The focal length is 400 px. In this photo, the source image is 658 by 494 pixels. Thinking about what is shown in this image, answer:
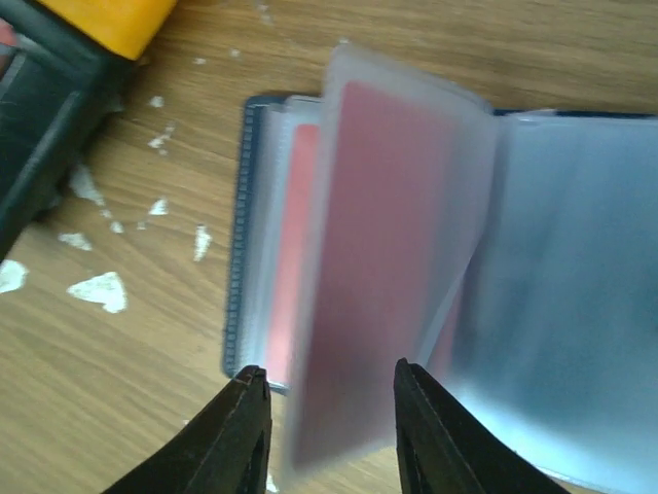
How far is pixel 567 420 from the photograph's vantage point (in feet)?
0.354

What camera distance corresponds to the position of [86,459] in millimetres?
191

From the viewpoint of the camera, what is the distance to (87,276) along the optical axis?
181mm

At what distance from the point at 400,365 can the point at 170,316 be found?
11.1 centimetres

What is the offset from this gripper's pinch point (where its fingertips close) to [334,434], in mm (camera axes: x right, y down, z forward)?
(1, 18, 14)

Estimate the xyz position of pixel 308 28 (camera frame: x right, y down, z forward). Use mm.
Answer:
(-7, -75, 135)

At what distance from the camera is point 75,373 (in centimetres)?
18.9

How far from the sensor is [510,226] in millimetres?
109

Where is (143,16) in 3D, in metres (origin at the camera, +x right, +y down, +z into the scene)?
(-0.057, -0.071, 0.121)

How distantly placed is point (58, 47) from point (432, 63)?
113 millimetres

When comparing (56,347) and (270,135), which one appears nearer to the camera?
(270,135)

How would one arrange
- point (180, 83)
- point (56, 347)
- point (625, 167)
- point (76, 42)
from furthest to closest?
point (56, 347), point (180, 83), point (76, 42), point (625, 167)

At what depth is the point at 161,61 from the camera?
0.514ft

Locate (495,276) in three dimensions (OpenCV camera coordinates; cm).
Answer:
(4.6, 0.8, 11.2)

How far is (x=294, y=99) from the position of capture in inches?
5.04

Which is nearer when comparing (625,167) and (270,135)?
(625,167)

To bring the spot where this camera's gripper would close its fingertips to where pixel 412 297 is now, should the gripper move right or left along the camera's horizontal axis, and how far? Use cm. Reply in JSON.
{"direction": "right", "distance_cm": 2.3}

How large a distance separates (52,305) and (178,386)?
79 millimetres

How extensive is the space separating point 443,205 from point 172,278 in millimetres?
112

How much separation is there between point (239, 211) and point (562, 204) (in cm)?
10.2

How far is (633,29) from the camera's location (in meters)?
0.105

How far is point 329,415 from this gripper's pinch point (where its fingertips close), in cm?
1.7

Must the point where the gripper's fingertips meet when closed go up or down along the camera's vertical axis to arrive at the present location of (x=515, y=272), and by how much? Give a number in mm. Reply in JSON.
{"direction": "up", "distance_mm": 26}

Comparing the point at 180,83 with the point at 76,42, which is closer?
the point at 76,42

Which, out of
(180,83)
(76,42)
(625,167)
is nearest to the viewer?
(625,167)

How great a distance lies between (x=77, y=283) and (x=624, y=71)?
0.718ft

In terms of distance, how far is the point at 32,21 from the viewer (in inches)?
4.48
